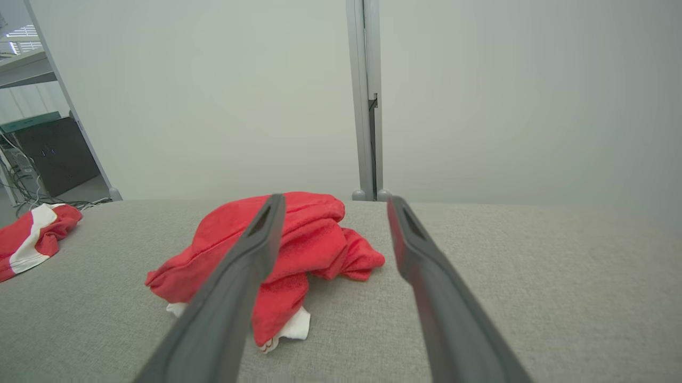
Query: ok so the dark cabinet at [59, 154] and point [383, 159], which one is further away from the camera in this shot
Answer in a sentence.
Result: The more distant is the dark cabinet at [59, 154].
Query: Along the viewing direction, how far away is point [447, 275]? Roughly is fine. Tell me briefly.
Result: Looks like 0.07 meters.
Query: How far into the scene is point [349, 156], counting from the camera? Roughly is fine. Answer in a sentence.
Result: Point [349, 156] sits about 0.70 meters away.
